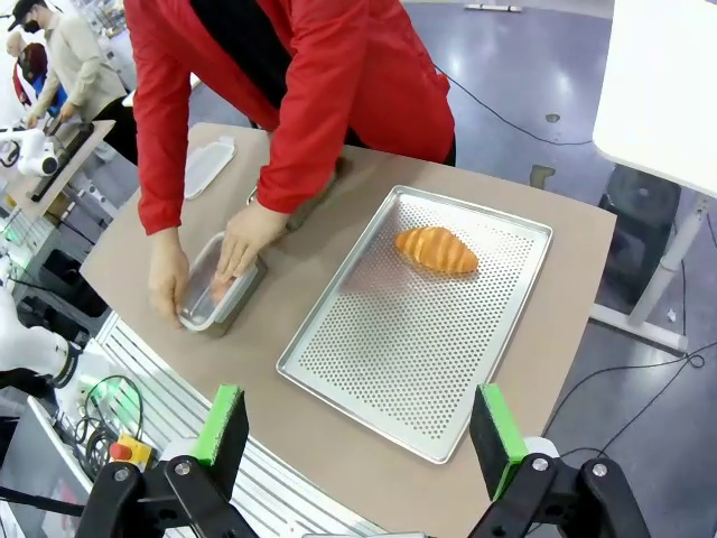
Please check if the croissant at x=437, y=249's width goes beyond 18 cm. No
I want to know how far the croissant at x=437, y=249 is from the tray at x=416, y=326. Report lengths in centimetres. I get 12.3 cm.
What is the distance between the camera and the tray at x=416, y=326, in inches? Estimated at 24.1 in.
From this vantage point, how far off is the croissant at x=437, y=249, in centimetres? The camera is 61.8 cm from the croissant at x=437, y=249.
